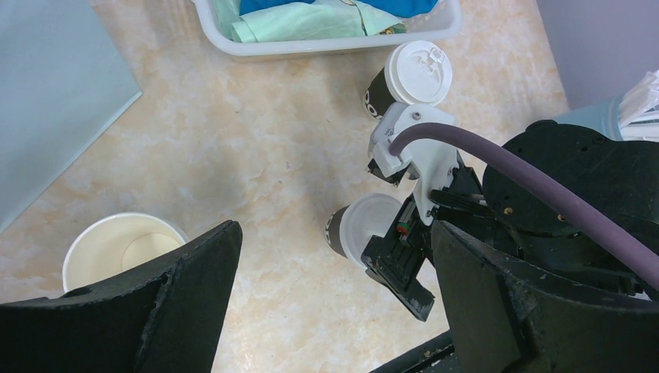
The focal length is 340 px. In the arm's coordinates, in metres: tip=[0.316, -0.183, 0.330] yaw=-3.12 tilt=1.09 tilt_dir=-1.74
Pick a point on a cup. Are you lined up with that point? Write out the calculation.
Cup: at (413, 81)
Spot straight below the gripper: (253, 242)
Gap right in the image: about 0.167 m
Gap up in the image: about 0.194 m
Image right, in the arm's axes = (cos(yaw), sin(yaw)) = (cos(-3.12), sin(-3.12)) = (-1.000, -0.022)
Image up, in the arm's axes = (-sin(yaw), cos(yaw)) = (0.022, -1.000)
Move = gap right * image right + gap up * image up = 0.167 * (-1.000, -0.022) + 0.194 * (0.022, -1.000) = (-0.163, -0.198) m
Target = tip + move = (0.316, -0.183) + (-0.163, -0.198) = (0.153, -0.381) m
Length of the move = sqrt((-0.163)^2 + (-0.198)^2) = 0.256 m
Lined up (within 0.02 m)? 0.256 >= 0.02, so no
